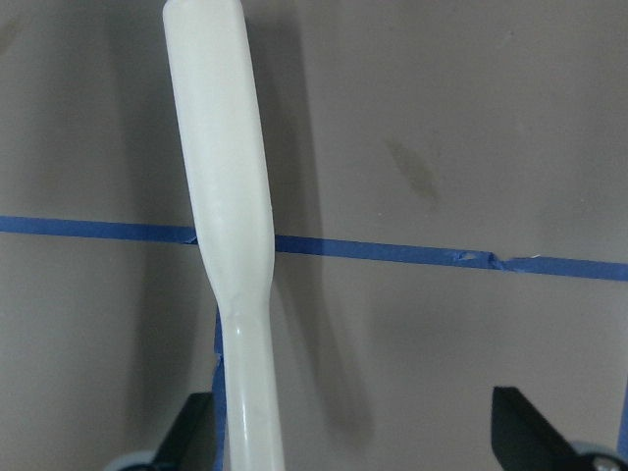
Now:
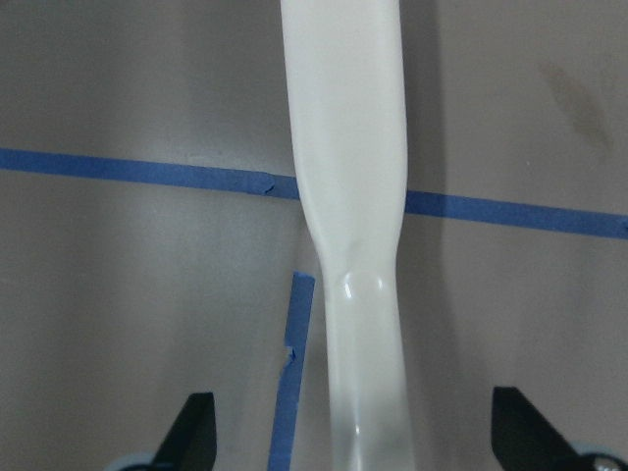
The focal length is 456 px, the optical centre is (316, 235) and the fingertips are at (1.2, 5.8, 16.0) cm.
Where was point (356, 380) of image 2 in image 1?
[243, 394]
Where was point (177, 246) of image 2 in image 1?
[129, 286]
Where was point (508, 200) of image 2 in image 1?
[367, 241]
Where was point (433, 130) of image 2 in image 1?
[311, 191]
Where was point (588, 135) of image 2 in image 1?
[422, 192]
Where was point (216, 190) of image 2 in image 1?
[155, 242]
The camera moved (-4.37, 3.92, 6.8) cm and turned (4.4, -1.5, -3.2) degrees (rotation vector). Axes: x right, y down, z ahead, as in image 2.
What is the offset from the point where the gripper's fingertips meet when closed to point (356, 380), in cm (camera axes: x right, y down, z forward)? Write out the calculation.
Same point in image 1: (243, 394)
Lens distortion: small
Without the rotation = (243, 394) rotated by (-4.4, 1.5, 3.2) degrees = (243, 429)
Disparity in x = 243 - 356 = -113 px
Pixels from centre = 243 - 316 = -73 px
Depth = (focal length · move right - pixels from centre · move ahead) / disparity = (456 · (-4.37) - (-73) · 6.8) / (-113) = (-1992.72 - (-496.4)) / (-113) = -1496.32 / (-113) = 13.2 cm
Right of the camera = (x - centre x) · depth / focal length = (356 - 316) · 13.2 / 456 = 1.2 cm
Down from the camera = (y - centre y) · depth / focal length = (380 - 235) · 13.2 / 456 = 4.2 cm
Offset = (right, down, depth) - fingertips = (1.2, 4.2, 13.2) - (1.2, 5.8, 16.0) = (0.0, -1.6, -2.8) cm
Would the fingertips close on that exact spot? no
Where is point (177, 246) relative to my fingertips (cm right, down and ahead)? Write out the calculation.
Same point in image 1: (129, 286)
Lens distortion: small
Without the rotation = (129, 286) rotated by (-4.4, 1.5, 3.2) degrees = (137, 311)
Disparity in y = 311 - 246 = 65 px
Pixels from centre = 311 - 235 = 76 px
Depth = (focal length · move down - pixels from centre · move ahead) / disparity = (456 · 3.92 - 76 · 6.8) / 65 = (1787.52 - 516.8) / 65 = 1270.72 / 65 = 19.5 cm
Right of the camera = (x - centre x) · depth / focal length = (177 - 316) · 19.5 / 456 = -5.9 cm
Down from the camera = (y - centre y) · depth / focal length = (246 - 235) · 19.5 / 456 = 0.5 cm
Offset = (right, down, depth) - fingertips = (-5.9, 0.5, 19.5) - (1.2, 5.8, 16.0) = (-7.1, -5.3, 3.5) cm
Would the fingertips close on that exact spot? no
